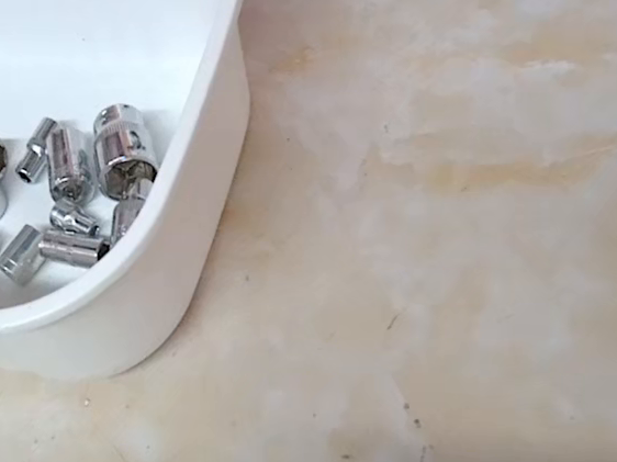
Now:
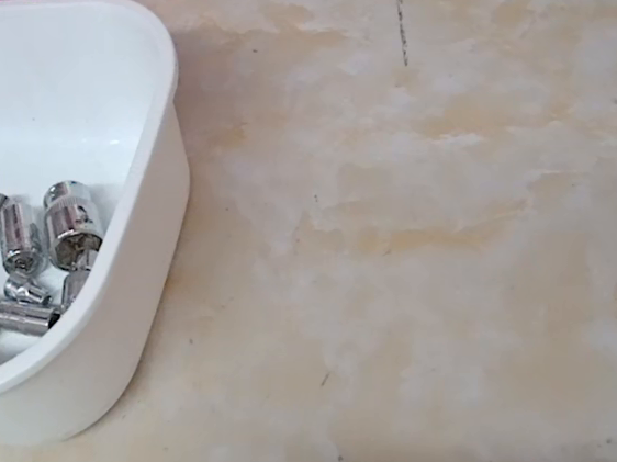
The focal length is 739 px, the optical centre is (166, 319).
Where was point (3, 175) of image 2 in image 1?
[51, 101]
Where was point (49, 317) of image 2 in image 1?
[98, 248]
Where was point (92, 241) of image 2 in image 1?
[145, 170]
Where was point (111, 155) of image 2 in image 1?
[167, 79]
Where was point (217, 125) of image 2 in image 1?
[280, 49]
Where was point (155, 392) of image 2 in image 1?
[208, 330]
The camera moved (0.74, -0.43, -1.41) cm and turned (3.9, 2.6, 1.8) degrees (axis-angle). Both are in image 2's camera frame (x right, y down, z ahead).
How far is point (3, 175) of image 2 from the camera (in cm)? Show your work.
Match in image 1: (51, 101)
Lens distortion: small, but non-square pixels can throw off triangulation
Estimated depth ≈ 34.8 cm
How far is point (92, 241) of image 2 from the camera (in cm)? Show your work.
Match in image 1: (145, 170)
Lens distortion: small, but non-square pixels can throw off triangulation
Estimated depth ≈ 29.8 cm
